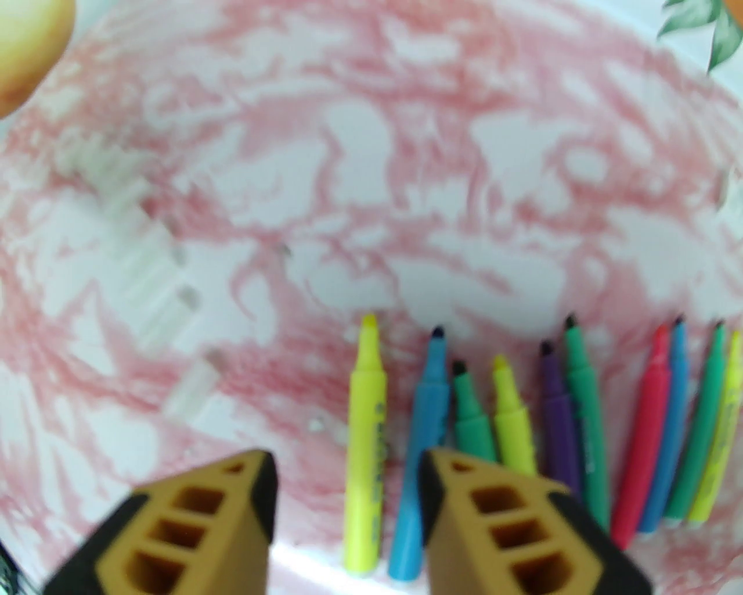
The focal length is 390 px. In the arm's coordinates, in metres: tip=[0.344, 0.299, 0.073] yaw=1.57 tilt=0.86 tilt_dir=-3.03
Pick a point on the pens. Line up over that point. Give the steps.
Pens: at (557, 407)
Going straight down, the gripper lands at: (374, 455)
Error right in the image ≈ 0.080 m
Error up in the image ≈ 0.013 m
Image right, in the arm's axes = (cos(yaw), sin(yaw)) = (cos(1.57), sin(1.57)) = (0.001, 1.000)
Image up, in the arm's axes = (-sin(yaw), cos(yaw)) = (-1.000, 0.001)
Move = error right × image right + error up × image up = 0.080 × (0.001, 1.000) + 0.013 × (-1.000, 0.001) = (-0.013, 0.080) m
Goal = tip + move = (0.344, 0.299) + (-0.013, 0.080) = (0.331, 0.379) m
Distance to move = √((-0.013)² + 0.080²) = 0.081 m
Lined up before the move (within 0.02 m)? 0.081 ≥ 0.02, so no
